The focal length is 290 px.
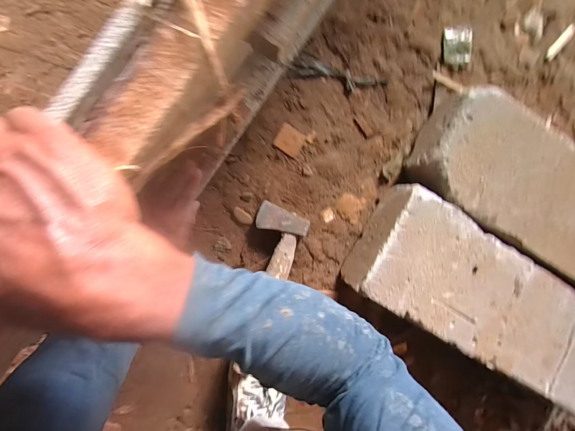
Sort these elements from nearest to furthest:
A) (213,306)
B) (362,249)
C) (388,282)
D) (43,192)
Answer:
(43,192), (213,306), (388,282), (362,249)

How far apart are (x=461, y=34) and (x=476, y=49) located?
0.04 metres

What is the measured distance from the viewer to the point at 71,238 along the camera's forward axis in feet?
0.44

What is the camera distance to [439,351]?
23.03 inches

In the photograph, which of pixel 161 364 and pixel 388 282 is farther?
pixel 161 364

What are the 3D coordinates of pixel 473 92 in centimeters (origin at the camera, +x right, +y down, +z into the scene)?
(30.3, -20.2, 46.7)

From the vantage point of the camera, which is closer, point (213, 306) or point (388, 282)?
point (213, 306)

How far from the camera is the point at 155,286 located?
0.16m

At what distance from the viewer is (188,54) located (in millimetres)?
177

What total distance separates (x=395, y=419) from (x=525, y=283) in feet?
1.53

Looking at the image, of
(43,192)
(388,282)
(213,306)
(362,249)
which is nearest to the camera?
(43,192)

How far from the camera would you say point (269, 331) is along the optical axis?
20.0 cm

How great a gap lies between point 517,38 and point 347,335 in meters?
0.70

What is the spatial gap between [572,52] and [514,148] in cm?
34.7

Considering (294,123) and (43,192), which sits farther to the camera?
(294,123)

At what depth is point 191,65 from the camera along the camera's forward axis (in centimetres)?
17.7

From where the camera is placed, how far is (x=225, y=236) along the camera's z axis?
1.668 ft

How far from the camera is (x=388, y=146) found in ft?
1.81

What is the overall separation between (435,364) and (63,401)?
0.61 meters

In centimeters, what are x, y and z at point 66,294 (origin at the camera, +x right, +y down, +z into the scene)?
(-9.9, 3.5, 12.9)

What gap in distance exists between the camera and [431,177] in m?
0.49

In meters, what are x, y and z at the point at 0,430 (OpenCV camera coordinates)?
(-0.213, 0.159, 0.218)

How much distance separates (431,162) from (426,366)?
1.332 feet
